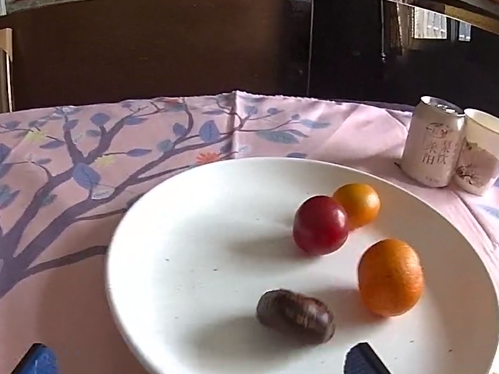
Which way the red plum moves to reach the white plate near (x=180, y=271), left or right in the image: left.
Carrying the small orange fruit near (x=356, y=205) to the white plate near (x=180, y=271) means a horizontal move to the left in the frame.
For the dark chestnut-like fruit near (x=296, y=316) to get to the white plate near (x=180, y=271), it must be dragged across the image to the left.
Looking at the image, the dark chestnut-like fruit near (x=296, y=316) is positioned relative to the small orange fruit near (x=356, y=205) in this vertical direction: down.
